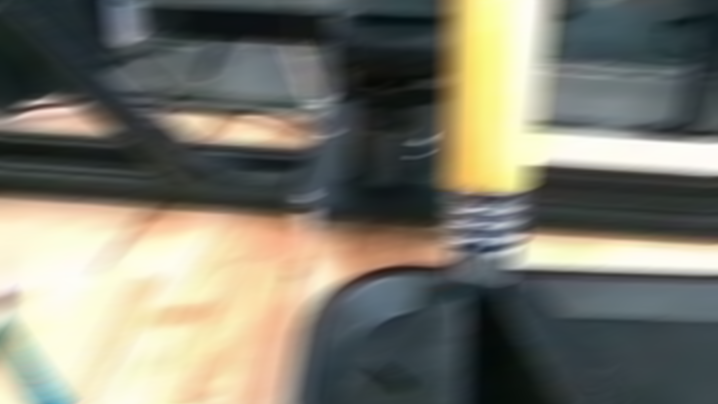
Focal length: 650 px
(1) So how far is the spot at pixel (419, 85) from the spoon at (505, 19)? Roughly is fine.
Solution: 345 mm.
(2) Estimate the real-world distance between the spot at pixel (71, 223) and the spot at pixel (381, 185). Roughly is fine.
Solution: 216 mm.
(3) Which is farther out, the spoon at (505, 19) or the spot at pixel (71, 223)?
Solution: The spot at pixel (71, 223).
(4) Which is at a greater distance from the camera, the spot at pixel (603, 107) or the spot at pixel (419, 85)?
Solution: The spot at pixel (603, 107).
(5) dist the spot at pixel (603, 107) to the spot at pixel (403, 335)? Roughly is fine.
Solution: 2993 mm.
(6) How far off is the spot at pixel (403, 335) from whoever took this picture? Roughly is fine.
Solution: 82 mm.
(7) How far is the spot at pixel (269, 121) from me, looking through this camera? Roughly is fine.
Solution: 620 mm.
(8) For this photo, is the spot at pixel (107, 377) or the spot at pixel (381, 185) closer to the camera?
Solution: The spot at pixel (107, 377).
